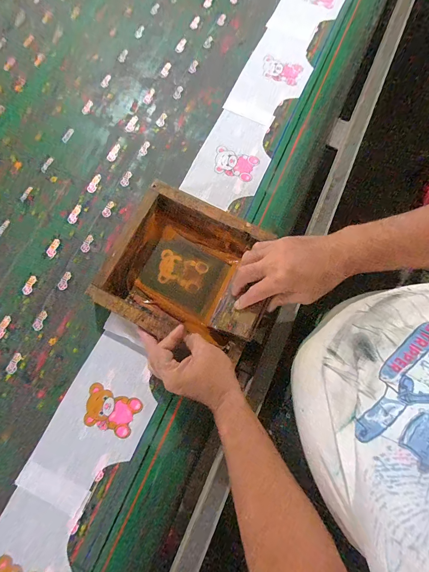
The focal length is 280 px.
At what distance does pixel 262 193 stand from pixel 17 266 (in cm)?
47.2

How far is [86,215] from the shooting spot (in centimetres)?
53.2

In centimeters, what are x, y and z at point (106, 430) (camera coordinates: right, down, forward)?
(-16.9, 22.6, 44.0)

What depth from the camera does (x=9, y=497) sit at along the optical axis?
0.417 meters

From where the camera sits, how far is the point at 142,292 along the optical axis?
19.33 inches

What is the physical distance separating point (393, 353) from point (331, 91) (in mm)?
600

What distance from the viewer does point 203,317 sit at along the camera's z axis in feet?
1.578

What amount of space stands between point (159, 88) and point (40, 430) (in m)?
0.687

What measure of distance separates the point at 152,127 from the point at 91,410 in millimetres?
544

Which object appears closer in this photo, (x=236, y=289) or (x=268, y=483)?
(x=268, y=483)

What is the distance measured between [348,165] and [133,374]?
0.582 meters

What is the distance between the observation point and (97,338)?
1.557ft

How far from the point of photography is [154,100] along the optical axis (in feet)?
1.957

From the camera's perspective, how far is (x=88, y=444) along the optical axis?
0.437 meters

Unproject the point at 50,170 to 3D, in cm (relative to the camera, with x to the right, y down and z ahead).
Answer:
(-32.1, -22.6, 55.1)

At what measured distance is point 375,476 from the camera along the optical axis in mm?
220

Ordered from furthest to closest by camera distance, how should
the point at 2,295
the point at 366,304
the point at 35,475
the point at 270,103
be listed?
the point at 270,103 > the point at 2,295 > the point at 35,475 > the point at 366,304

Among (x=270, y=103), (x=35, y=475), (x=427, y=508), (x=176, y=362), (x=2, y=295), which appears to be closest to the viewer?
(x=427, y=508)

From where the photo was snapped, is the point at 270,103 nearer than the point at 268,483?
No

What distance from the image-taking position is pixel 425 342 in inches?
10.33

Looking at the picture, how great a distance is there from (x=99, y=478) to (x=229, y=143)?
24.91 inches

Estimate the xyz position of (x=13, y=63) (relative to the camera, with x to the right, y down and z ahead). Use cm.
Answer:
(-44.0, -48.6, 61.6)

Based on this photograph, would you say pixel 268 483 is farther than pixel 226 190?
No
